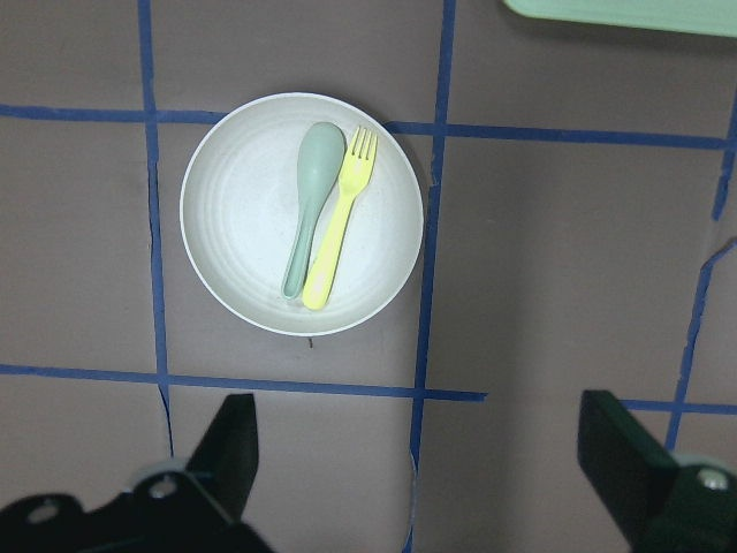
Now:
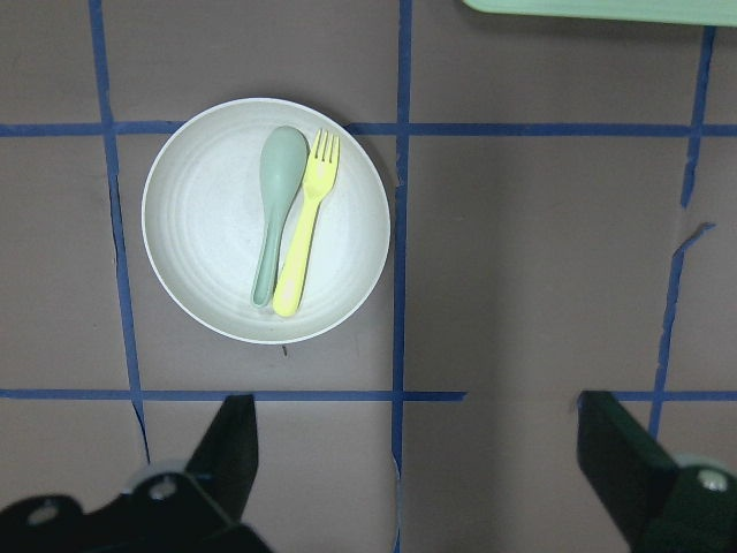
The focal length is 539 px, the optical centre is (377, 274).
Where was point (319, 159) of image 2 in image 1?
[356, 156]
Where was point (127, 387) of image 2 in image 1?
[154, 371]
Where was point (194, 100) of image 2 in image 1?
[236, 93]
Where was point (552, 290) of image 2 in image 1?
[578, 297]
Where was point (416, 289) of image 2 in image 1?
[443, 289]
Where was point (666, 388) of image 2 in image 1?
[686, 400]
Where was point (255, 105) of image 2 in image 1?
[296, 100]
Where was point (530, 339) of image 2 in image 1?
[554, 343]
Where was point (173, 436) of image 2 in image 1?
[196, 421]
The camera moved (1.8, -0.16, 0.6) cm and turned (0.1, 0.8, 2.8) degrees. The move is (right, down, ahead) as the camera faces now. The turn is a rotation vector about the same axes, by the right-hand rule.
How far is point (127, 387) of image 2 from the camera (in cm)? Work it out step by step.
Match in image 1: (154, 371)
Lens distortion: small
Without the rotation = (154, 371) rotated by (-0.1, -0.8, -2.8) degrees = (150, 384)
Disparity in x = 150 - 127 = 23 px
Pixels from centre = 150 - 377 = -227 px
Depth = (focal length · move right - pixels from centre · move ahead) / disparity = (539 · 1.8 - (-227) · 0.6) / 23 = (970.2 - (-136.2)) / 23 = 1106.4 / 23 = 48.1 cm
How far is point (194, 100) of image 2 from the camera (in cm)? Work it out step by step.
Match in image 1: (236, 93)
Lens distortion: small
Without the rotation = (236, 93) rotated by (-0.1, -0.8, -2.8) degrees = (219, 101)
Disparity in x = 219 - 194 = 25 px
Pixels from centre = 219 - 377 = -158 px
Depth = (focal length · move right - pixels from centre · move ahead) / disparity = (539 · 1.8 - (-158) · 0.6) / 25 = (970.2 - (-94.8)) / 25 = 1065 / 25 = 42.6 cm
